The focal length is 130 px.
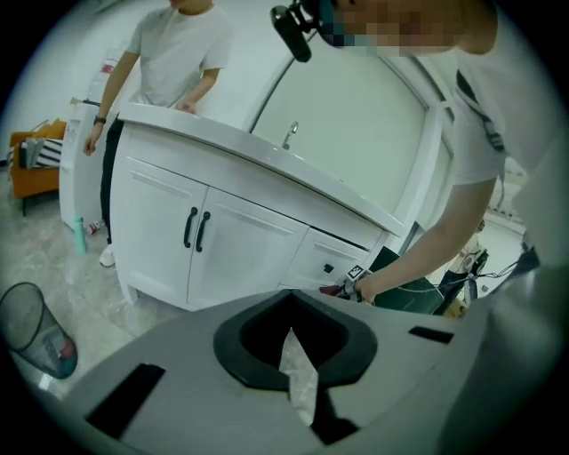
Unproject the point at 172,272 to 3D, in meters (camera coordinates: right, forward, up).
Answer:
(-0.379, 0.349, -0.157)

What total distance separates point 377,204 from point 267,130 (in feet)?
3.757

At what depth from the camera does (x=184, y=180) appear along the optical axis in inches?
11.00

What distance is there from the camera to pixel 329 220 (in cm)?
39.0

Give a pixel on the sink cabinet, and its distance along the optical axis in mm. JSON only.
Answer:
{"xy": [235, 244], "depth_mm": 360}

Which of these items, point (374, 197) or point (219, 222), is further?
point (374, 197)

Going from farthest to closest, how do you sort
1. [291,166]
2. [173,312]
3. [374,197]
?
1. [374,197]
2. [173,312]
3. [291,166]

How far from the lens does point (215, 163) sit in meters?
0.282

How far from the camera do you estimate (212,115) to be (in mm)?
568

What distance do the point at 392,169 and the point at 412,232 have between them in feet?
4.315

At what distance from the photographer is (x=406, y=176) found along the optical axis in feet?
3.649

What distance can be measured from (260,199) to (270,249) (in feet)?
0.480

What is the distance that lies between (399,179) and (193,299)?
1.811 metres

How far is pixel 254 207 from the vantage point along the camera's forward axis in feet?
1.106

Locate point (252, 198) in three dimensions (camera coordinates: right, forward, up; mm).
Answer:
(-89, 328, 66)

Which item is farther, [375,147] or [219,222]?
[375,147]

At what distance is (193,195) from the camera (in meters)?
0.296

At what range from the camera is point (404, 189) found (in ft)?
3.762
